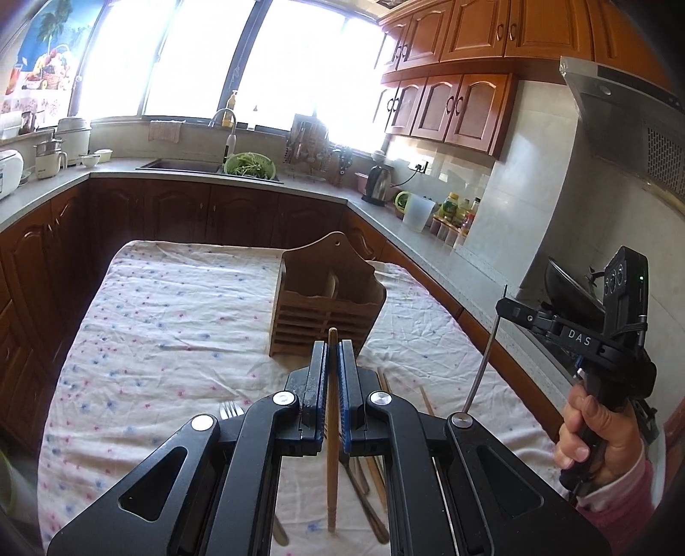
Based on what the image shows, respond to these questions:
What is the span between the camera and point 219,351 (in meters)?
0.355

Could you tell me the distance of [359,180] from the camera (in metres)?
1.740

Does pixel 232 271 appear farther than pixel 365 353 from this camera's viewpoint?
Yes

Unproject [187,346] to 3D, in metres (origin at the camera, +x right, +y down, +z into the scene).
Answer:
(-0.207, 0.096, 0.339)

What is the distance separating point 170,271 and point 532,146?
123.2 centimetres

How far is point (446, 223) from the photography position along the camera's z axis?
1.165m

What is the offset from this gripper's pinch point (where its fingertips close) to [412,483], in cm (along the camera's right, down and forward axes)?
(1.8, 0.9, -8.8)

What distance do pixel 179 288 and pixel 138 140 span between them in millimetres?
1583

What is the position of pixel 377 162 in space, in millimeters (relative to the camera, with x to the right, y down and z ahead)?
(377, -928, 1911)

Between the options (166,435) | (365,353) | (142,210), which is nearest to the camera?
(166,435)

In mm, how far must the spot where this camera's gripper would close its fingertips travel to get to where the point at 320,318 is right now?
231

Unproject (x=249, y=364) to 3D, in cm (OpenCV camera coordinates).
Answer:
(-11.4, 12.0, 35.4)

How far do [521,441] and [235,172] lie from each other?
162.3cm

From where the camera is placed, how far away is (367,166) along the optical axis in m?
1.833

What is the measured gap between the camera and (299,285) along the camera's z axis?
1.273 ft

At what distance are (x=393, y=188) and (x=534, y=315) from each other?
178.5 centimetres

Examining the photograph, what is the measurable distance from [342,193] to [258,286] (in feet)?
3.715

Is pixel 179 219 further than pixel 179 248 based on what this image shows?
Yes

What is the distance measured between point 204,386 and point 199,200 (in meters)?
1.109

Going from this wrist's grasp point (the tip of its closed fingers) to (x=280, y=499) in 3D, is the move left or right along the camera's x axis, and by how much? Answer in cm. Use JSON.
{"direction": "left", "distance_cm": 5.0}

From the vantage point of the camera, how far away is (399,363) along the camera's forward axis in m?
0.442

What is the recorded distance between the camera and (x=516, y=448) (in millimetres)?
296

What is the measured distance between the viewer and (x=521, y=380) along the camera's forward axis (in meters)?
0.463

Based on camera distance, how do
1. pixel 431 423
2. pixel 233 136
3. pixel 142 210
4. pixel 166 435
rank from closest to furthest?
pixel 431 423 → pixel 166 435 → pixel 142 210 → pixel 233 136

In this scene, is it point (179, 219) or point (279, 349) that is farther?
point (179, 219)

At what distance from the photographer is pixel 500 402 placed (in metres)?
0.395

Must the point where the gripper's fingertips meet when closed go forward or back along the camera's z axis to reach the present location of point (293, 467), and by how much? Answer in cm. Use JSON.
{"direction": "forward", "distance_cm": 10.8}
